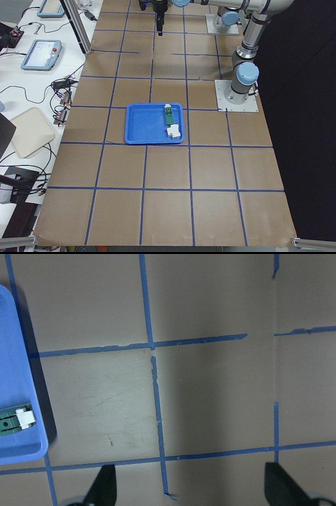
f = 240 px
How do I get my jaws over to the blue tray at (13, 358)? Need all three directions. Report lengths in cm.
31.3 cm to the left; 6.7 cm up; 31.6 cm forward.
